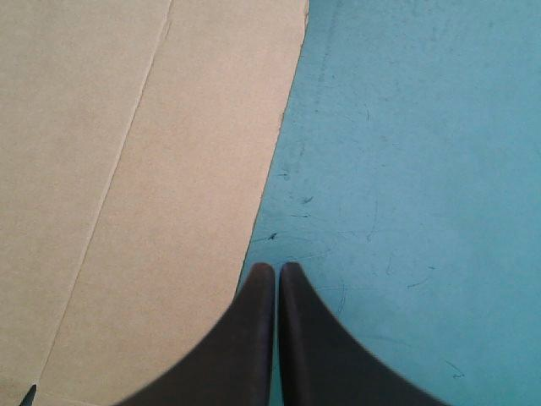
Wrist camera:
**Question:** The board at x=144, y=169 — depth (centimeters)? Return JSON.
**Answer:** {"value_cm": 27.9}

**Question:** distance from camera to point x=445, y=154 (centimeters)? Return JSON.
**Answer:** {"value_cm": 28.4}

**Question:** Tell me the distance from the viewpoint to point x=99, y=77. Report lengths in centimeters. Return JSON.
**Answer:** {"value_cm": 28.9}

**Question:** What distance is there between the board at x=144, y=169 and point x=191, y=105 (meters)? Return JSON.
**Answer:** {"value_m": 0.054}

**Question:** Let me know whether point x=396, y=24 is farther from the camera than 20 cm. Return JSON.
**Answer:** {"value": true}

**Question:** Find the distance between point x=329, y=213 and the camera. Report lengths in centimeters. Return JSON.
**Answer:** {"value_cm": 27.5}

